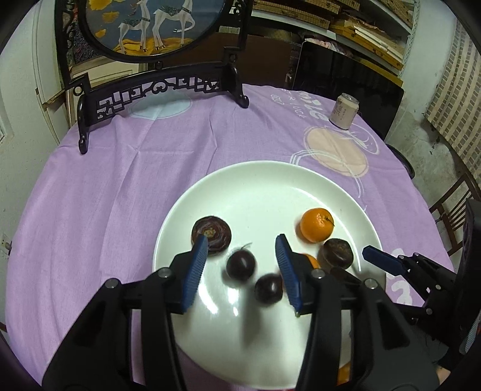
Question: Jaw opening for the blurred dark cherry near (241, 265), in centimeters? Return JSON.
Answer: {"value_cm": 3}

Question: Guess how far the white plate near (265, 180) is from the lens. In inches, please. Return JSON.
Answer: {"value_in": 9}

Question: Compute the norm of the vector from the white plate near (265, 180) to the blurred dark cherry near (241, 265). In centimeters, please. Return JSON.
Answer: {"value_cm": 12}

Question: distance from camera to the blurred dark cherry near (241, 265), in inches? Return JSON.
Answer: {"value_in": 6}

